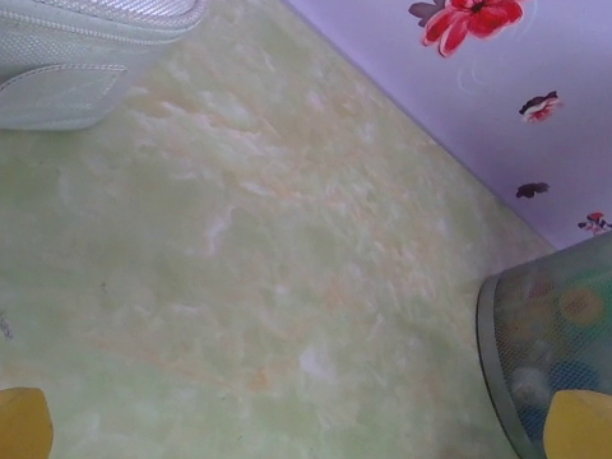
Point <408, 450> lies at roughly 34 cm from the camera.
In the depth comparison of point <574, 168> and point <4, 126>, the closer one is point <4, 126>.
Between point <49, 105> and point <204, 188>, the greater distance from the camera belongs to point <204, 188>.
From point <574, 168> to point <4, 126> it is 64 cm.
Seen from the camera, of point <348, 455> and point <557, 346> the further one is point <557, 346>.
